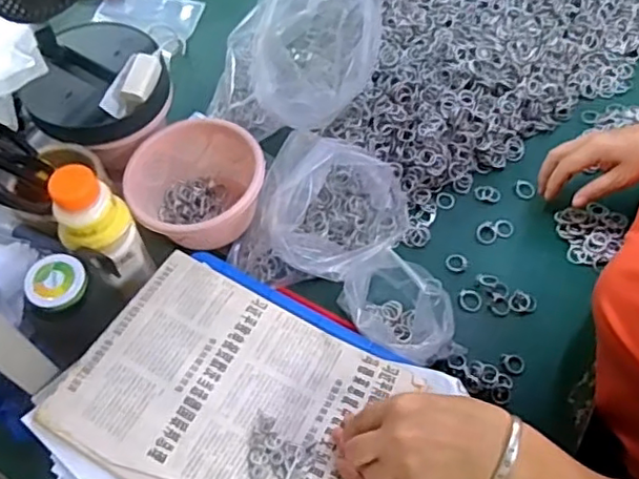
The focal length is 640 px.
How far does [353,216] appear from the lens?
72.7 centimetres

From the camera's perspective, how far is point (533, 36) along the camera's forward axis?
0.845m

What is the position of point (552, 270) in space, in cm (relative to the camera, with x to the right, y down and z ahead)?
(26.3, 3.5, 72.1)

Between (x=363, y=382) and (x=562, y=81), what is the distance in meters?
0.519

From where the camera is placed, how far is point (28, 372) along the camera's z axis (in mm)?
535

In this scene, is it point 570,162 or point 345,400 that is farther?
point 570,162

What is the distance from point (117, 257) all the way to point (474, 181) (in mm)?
432

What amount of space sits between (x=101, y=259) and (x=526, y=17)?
63.3cm

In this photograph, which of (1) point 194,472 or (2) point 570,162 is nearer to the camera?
(1) point 194,472

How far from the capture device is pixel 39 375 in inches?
21.56

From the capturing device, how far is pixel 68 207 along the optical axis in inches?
22.00

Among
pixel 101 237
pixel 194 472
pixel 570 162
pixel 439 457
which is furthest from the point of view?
pixel 570 162

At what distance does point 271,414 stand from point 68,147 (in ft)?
1.237

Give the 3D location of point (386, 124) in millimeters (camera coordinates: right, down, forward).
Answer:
(80, -137, 761)

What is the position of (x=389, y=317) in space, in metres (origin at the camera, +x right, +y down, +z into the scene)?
(0.074, 0.083, 0.674)

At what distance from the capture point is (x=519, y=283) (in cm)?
70.9

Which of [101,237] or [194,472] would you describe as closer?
[194,472]

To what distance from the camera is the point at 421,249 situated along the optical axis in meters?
0.738

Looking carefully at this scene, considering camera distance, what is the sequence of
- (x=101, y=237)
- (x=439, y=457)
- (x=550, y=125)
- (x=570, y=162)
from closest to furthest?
(x=439, y=457) < (x=101, y=237) < (x=570, y=162) < (x=550, y=125)

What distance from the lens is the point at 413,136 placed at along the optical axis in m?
0.762

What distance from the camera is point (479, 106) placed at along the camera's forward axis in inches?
31.14

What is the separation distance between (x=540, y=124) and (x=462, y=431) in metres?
0.520

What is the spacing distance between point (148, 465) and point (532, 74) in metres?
0.649
